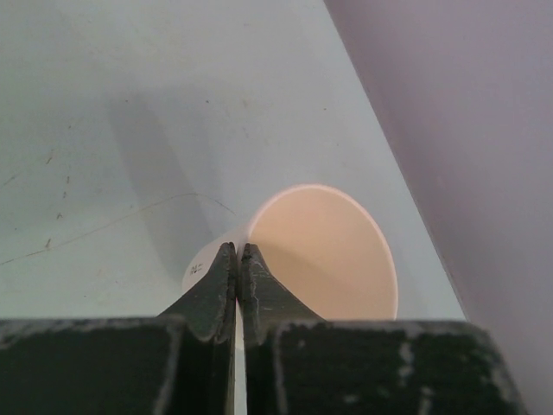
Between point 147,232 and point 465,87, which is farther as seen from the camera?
point 465,87

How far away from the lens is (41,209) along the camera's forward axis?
0.231m

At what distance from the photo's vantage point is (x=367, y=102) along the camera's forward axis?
0.444 metres

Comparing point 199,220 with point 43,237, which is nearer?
point 43,237

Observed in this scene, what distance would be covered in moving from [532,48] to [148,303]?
0.426 m

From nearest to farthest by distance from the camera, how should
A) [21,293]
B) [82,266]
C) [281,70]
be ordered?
[21,293] < [82,266] < [281,70]

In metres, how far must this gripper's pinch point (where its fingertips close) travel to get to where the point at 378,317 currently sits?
0.074

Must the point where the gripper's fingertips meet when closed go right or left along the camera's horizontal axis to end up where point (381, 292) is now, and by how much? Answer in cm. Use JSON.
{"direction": "right", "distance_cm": 6.3}

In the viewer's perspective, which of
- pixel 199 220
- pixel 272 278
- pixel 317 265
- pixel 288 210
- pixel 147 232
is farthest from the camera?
pixel 199 220

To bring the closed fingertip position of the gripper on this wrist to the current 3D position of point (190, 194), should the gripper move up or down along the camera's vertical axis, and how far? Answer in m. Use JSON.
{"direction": "up", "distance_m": 0.029}

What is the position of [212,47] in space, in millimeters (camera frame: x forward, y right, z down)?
(344, -61, -150)

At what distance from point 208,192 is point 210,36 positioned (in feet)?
0.513

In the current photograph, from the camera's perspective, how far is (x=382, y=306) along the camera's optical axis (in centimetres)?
17.7

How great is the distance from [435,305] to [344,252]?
27.6 cm

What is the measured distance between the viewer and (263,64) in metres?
0.372

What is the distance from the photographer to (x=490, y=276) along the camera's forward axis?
472 millimetres

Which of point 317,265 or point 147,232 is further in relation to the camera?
point 147,232

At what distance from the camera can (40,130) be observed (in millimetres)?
243

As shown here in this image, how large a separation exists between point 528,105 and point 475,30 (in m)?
0.096

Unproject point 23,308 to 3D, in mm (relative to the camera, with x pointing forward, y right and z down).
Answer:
(211, -154, 61)

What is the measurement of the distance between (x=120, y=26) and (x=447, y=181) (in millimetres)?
397

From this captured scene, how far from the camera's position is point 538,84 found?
38.9 cm

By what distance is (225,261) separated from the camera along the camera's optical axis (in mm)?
120

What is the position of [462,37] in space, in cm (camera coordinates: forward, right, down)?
(42.3, 20.3, -18.6)

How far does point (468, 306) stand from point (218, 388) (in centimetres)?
50.5

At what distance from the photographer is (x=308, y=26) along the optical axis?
0.426 metres

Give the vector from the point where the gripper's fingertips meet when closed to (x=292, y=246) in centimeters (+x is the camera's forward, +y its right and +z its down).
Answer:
(3.9, 2.2, 0.1)
